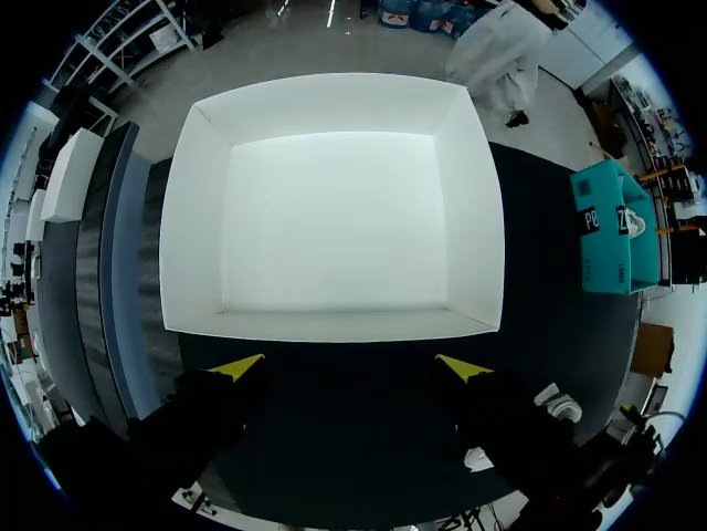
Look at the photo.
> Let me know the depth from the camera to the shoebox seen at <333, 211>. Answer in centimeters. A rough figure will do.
35 cm
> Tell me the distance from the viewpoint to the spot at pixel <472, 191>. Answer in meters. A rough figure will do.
0.25 m
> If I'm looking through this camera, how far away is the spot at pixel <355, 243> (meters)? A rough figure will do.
0.35 m
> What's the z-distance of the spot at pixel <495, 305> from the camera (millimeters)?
213 mm
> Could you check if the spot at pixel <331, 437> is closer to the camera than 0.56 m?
Yes
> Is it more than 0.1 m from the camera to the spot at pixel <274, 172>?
Yes
